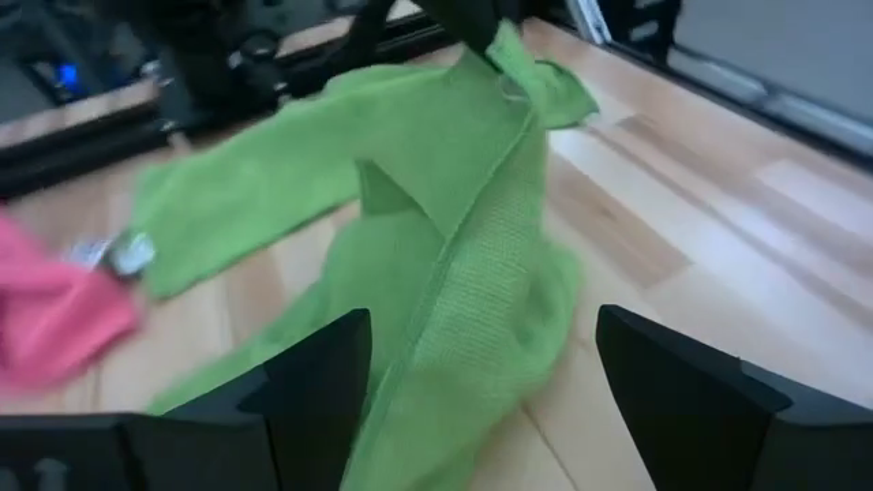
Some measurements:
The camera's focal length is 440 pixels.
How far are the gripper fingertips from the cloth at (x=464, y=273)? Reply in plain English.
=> I estimate 1.6 inches.
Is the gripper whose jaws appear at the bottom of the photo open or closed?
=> The gripper is open.
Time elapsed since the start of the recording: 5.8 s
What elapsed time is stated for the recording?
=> 5.8 s
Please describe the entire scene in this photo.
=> A green cloth is draped and partly raised above a light wooden surface, with its upper end meeting a dark mechanical part at the top of the view. A pink cloth lies at the left edge, and two dark gripper jaws are visible at the bottom. Dark equipment appears blurred in the background.
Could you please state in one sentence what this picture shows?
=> The picture shows dark gripper jaws in front of a partly raised green cloth on a wooden surface, with a pink cloth at the left.
